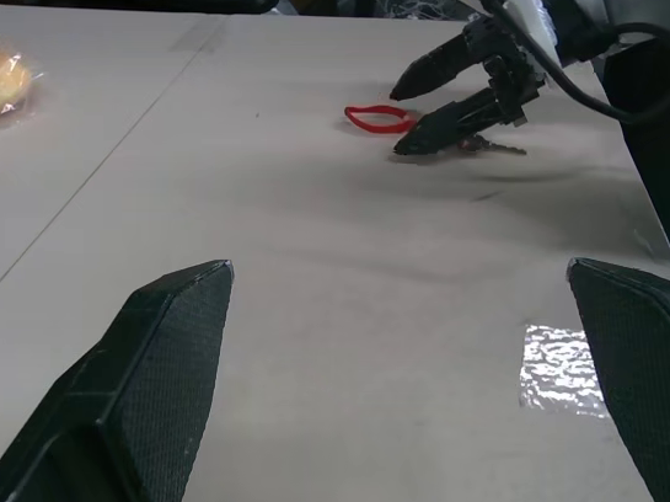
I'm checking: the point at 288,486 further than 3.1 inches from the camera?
yes
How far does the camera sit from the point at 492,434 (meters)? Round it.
0.20 meters
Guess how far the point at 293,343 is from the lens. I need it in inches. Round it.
9 inches
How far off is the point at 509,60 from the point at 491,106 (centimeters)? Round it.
3 centimeters
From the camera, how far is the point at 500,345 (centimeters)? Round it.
23 centimeters
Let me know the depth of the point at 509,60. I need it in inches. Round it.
12 inches
